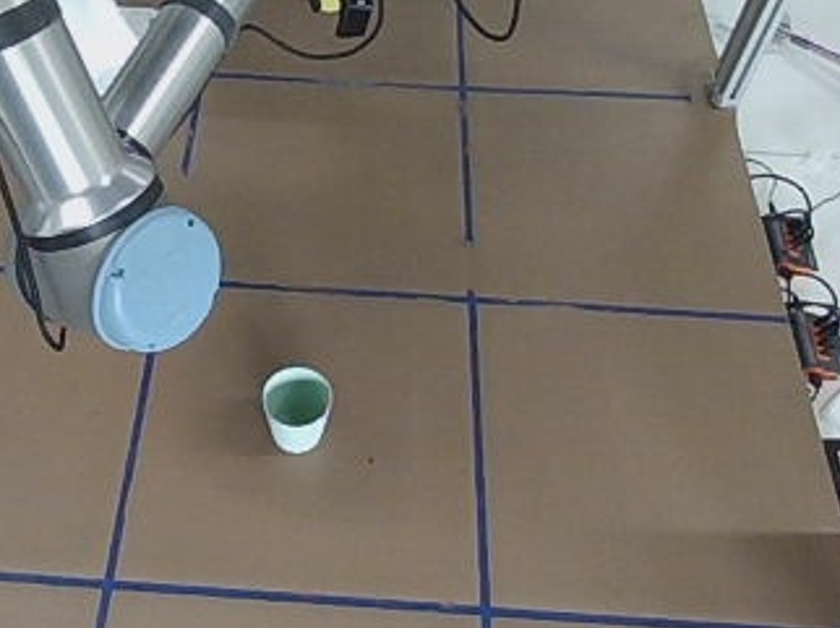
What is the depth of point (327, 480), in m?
1.093
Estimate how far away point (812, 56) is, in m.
1.653
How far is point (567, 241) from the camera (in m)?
1.296
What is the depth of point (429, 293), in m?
1.246
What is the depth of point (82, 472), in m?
1.097
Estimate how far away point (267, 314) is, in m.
1.223
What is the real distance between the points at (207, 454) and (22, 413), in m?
0.228
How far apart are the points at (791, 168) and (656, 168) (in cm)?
30.0
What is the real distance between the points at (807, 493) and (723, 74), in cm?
63.8
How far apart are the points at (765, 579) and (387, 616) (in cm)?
40.8
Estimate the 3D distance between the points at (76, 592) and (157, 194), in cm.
48.8
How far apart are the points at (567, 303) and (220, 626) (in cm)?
59.4
